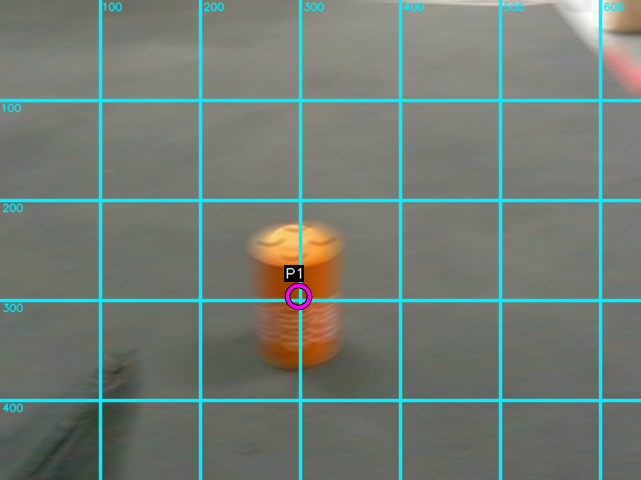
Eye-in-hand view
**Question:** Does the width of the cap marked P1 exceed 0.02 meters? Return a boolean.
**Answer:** true

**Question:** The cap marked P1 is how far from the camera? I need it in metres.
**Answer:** approx. 0.374 meters

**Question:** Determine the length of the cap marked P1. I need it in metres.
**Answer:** approx. 0.091 meters

